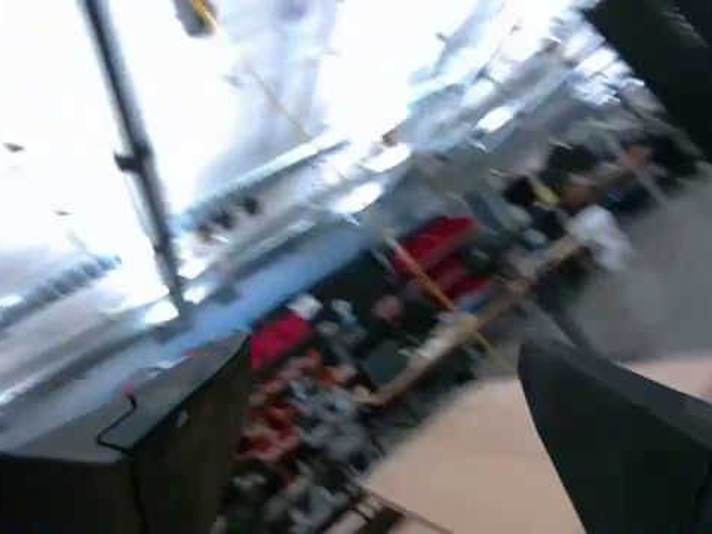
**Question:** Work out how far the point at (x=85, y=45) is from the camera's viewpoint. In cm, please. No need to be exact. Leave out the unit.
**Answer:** 247

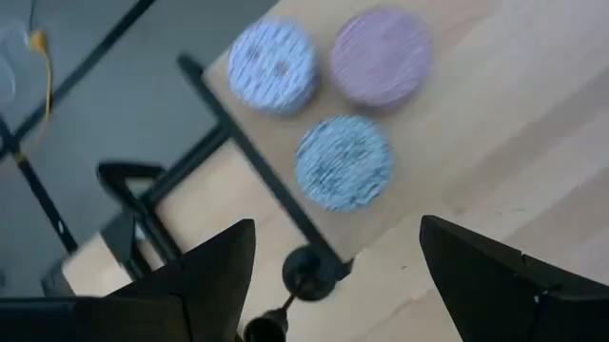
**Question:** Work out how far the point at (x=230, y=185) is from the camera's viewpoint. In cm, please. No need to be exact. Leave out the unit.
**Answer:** 42

